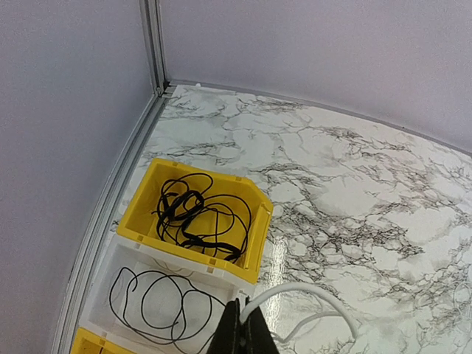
> how long is the thing, the yellow bin at pixel (146, 195)
[inches]
approx. 7.1 in
